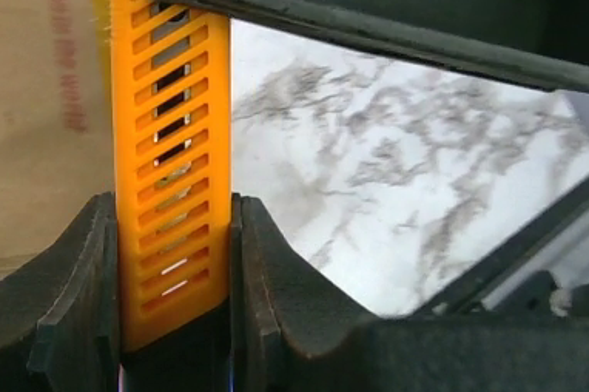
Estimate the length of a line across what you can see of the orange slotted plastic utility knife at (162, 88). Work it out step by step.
Real size ~ 2.2 cm
Endpoints: (113, 89), (229, 88)
Size in the image = sqrt((229 - 113)**2 + (89 - 88)**2) = 116 px
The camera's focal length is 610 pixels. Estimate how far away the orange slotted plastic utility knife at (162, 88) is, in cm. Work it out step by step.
Distance = focal length * real size / size in the image = 610 * 2.2 / 116 = 11.6 cm
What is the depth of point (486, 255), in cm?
53.9
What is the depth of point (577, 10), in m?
0.108
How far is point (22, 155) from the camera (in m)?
0.245
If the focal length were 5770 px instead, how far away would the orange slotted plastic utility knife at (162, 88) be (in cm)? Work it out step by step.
Distance = focal length * real size / size in the image = 5770 * 2.2 / 116 = 109.4 cm
